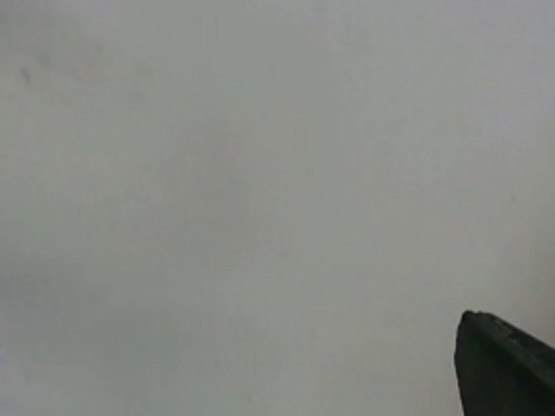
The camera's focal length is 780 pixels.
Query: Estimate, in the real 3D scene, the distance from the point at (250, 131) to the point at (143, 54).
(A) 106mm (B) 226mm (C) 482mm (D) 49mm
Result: (D)
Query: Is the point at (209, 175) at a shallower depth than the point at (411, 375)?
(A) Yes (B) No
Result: (A)
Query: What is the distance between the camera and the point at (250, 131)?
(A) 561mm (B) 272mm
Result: (B)
